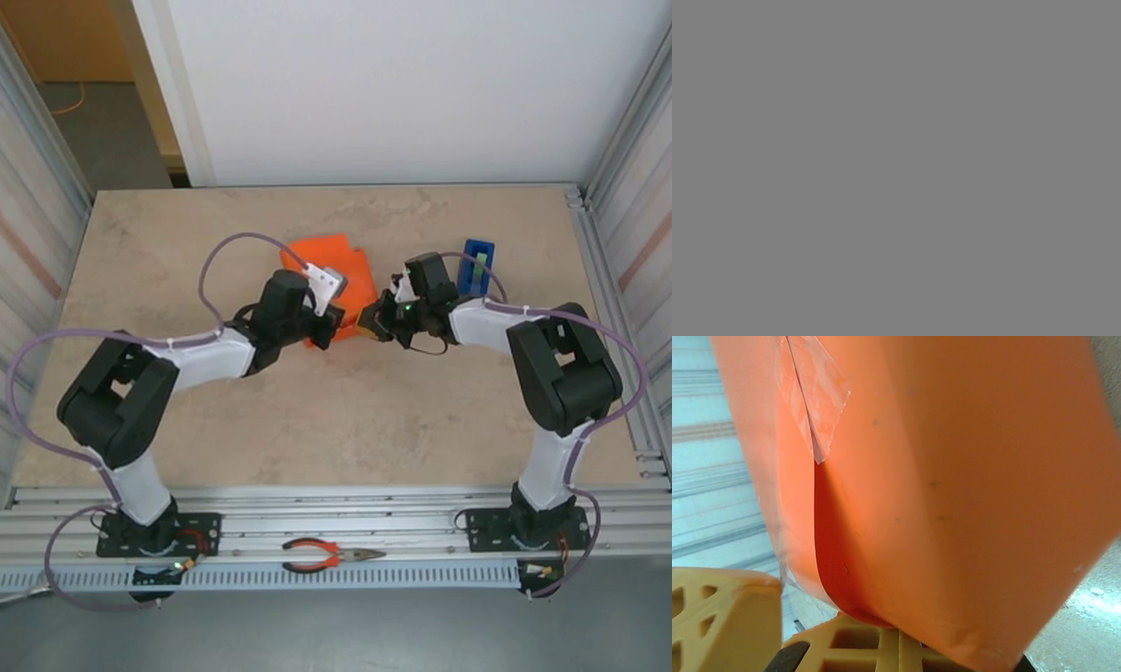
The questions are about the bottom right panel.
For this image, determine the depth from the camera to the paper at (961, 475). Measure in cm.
5.5 cm

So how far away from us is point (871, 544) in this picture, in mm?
62 mm

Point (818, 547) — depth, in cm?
7.2 cm

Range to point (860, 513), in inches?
2.4 in

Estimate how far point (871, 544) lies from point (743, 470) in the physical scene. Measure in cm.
66.4 cm

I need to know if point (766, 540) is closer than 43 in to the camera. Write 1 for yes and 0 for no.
1

